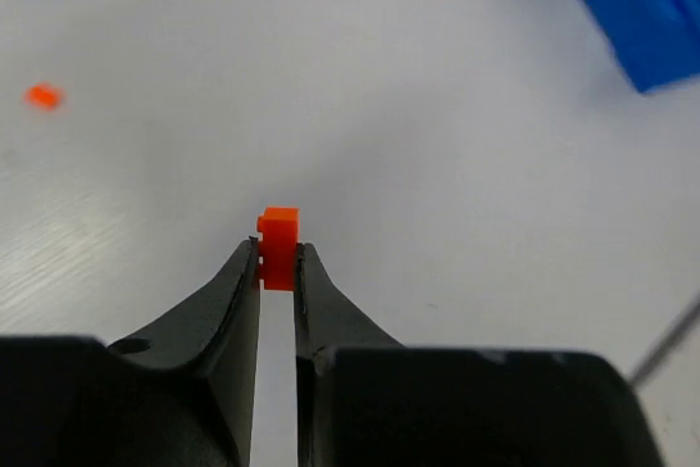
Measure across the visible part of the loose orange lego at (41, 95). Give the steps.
Actual size ≈ 2.3 cm
Edges: (27, 90), (60, 103)
Size in the image = √((60 − 27)² + (103 − 90)²) = 35 px
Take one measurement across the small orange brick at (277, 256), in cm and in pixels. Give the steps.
Actual size ≈ 2.5 cm
Edges: (277, 207), (277, 290)
Size in the image = 290 − 207 = 83 px
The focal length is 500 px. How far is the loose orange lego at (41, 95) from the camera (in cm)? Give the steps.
Depth = focal length × actual size / size in the image = 500 × 2.3 / 35 = 32.9 cm
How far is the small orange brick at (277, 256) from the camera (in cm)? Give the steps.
Depth = focal length × actual size / size in the image = 500 × 2.5 / 83 = 15.1 cm
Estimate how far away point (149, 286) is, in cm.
34.0
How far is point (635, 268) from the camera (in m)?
0.452
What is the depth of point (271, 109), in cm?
38.0
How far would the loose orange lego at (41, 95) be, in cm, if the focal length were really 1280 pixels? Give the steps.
Depth = focal length × actual size / size in the image = 1280 × 2.3 / 35 = 84.1 cm
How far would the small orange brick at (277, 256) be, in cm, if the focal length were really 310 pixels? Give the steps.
Depth = focal length × actual size / size in the image = 310 × 2.5 / 83 = 9.3 cm
